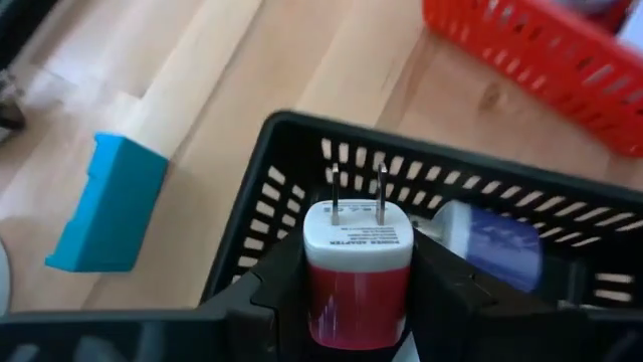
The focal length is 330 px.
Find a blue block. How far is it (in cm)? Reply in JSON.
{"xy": [105, 205], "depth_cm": 14.5}
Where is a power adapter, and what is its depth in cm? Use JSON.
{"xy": [358, 266], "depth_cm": 8.0}
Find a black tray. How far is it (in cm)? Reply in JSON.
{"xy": [403, 151], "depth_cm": 11.1}
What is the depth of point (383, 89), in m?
0.174
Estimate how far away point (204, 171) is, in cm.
17.4
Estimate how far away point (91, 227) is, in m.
0.139
